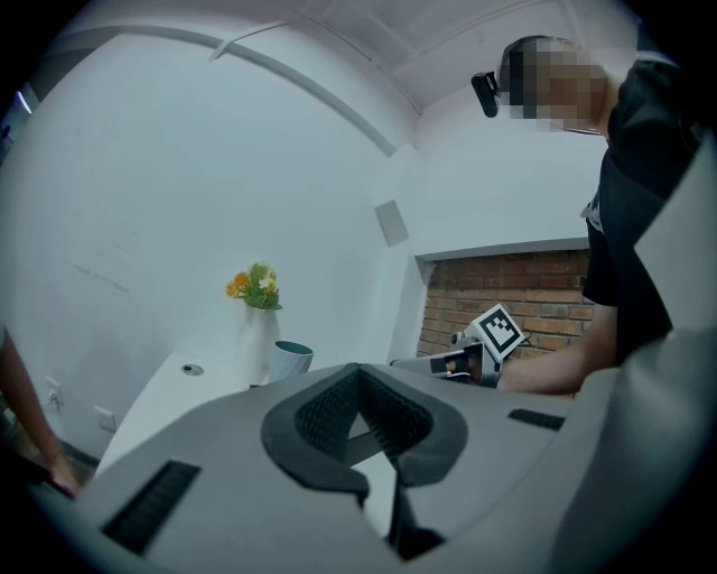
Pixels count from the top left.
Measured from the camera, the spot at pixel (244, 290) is 15in away.
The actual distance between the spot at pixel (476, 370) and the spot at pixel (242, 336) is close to 21in.
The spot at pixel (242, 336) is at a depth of 16in.
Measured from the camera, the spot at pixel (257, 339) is 16in away.
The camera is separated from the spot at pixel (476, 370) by 7in.
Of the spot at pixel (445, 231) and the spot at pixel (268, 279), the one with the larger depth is the spot at pixel (445, 231).
